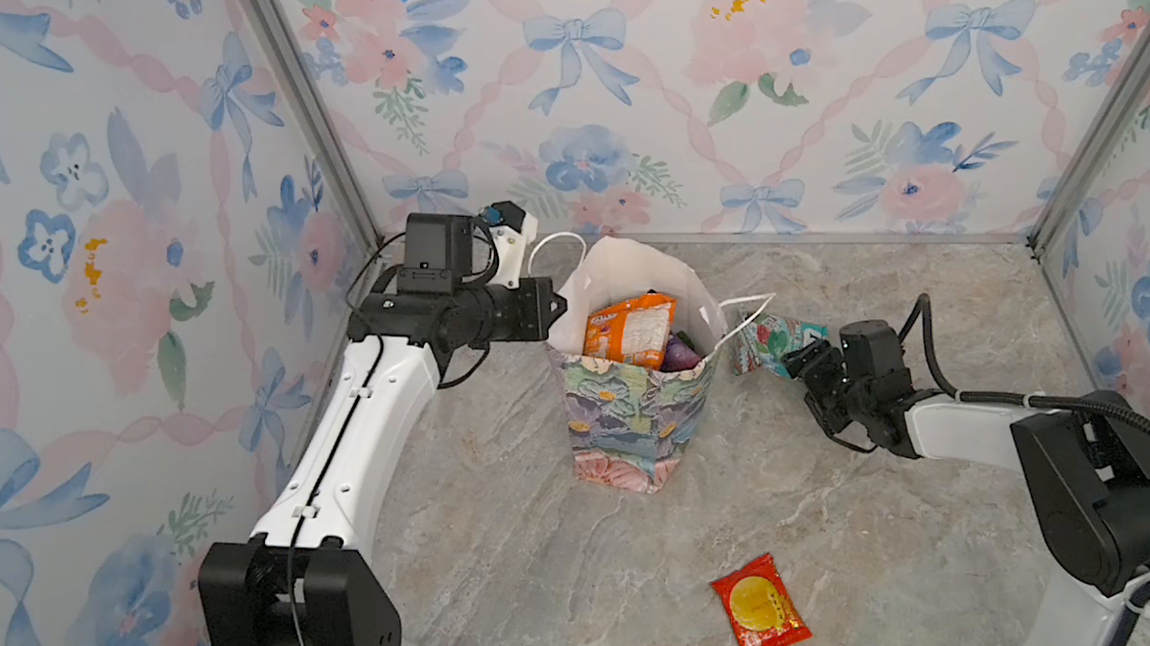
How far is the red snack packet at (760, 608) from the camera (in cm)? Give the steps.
True span ≈ 8.4 cm
Opposite edges: (728, 624), (791, 593)
Span in pixels = √((791 − 728)² + (624 − 593)²) = 70 px
Focal length ≈ 700 px
Depth = focal length × true span / span in pixels = 700 × 8.4 / 70 = 84.0 cm
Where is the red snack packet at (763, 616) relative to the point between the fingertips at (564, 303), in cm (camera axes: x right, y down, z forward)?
23.4, 36.8, 0.0
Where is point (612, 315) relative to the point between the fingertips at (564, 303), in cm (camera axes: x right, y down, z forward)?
5.0, 1.5, 7.7
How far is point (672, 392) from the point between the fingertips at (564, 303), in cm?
16.8
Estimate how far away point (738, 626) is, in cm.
82.2
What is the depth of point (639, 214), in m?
1.237
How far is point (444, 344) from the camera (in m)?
0.588
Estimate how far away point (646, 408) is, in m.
0.794
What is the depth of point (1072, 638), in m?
0.583
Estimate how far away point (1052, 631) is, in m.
0.604
